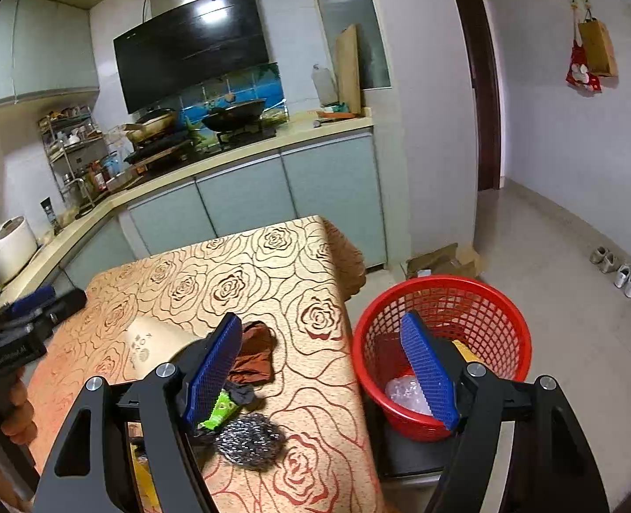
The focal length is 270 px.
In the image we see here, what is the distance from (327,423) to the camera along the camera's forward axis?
8.30 inches

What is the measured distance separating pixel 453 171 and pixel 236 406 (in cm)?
97.0

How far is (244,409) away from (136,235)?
113.9 centimetres

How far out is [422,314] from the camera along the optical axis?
365 mm

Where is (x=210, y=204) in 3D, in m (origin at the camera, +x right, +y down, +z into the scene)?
(-0.438, -0.213, 1.052)

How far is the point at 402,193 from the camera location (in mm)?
944

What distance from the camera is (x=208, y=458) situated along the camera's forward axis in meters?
0.191

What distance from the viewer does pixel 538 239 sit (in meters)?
1.263

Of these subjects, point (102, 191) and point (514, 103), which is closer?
point (102, 191)

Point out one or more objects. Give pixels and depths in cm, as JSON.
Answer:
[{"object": "red basket", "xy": [464, 314], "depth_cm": 33.7}]

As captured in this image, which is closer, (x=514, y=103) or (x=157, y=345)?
(x=157, y=345)

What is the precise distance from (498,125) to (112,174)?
2735mm

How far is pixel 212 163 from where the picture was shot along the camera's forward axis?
96.5 cm

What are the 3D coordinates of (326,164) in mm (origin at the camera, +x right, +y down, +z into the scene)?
(44, -371, 1052)

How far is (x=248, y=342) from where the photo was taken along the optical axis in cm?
26.7

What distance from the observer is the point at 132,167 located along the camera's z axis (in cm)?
101.8

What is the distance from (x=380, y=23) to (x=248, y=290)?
0.826 meters
